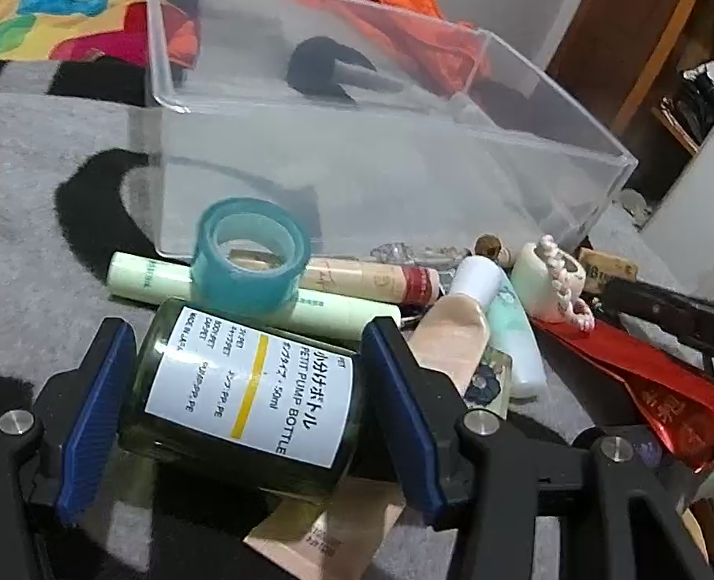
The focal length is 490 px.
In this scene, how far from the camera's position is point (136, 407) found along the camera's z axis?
9.4 centimetres

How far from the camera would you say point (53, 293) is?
0.146m

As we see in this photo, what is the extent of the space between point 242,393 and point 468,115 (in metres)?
0.325

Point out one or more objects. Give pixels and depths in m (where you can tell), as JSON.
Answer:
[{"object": "green pump bottle", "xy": [243, 394], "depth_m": 0.099}, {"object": "pale green tube", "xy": [342, 315], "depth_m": 0.177}, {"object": "teal tape roll", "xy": [247, 260]}]

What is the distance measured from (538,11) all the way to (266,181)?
2.558 meters

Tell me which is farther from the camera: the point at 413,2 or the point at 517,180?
the point at 413,2

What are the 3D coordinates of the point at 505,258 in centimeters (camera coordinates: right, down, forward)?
(8.0, -1.4, 25.3)

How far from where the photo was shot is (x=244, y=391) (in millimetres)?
99

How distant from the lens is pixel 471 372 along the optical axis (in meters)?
0.170

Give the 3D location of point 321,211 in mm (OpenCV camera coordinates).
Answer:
(-14, -31, 189)

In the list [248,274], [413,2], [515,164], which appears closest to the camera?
[248,274]

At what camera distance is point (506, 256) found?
0.253 metres

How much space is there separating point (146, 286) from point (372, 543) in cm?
11.1

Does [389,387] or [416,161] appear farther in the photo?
[416,161]

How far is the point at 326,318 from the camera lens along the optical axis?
0.175m

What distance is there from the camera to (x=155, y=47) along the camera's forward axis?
5.77 inches

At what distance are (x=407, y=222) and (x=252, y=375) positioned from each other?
0.131m

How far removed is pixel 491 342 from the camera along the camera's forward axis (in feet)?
0.675
